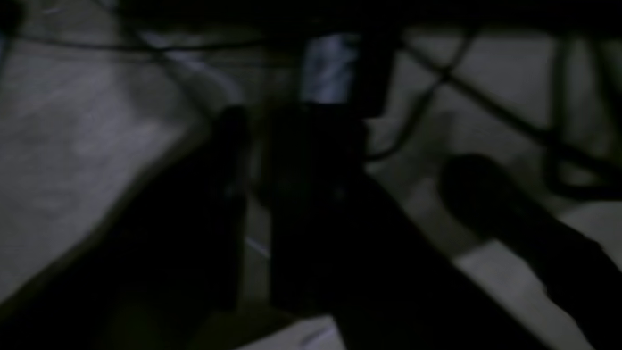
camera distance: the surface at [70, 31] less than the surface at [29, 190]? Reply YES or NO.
YES.
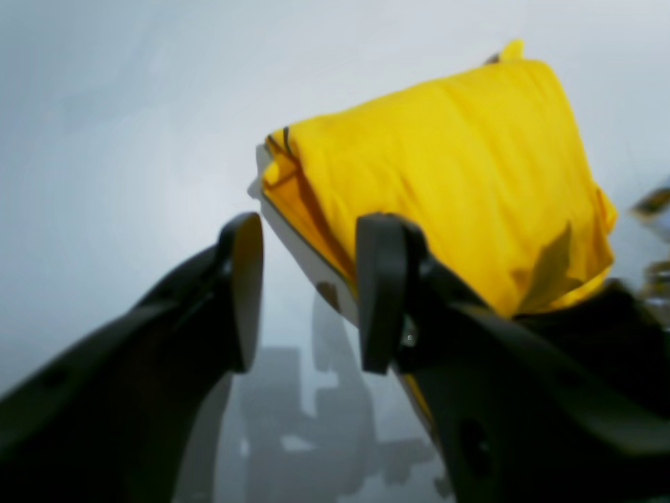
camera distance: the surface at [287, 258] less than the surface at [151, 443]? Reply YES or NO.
NO.
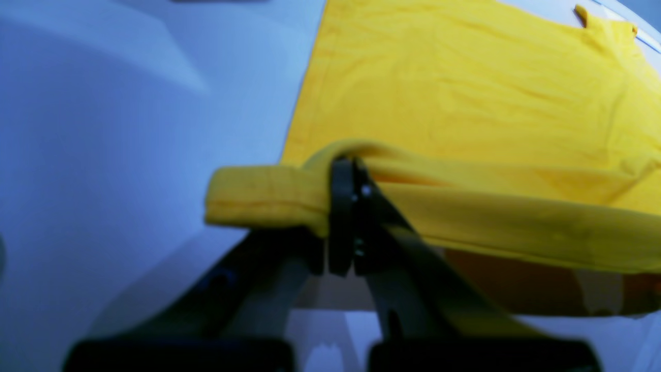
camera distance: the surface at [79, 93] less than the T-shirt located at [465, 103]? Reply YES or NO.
YES.
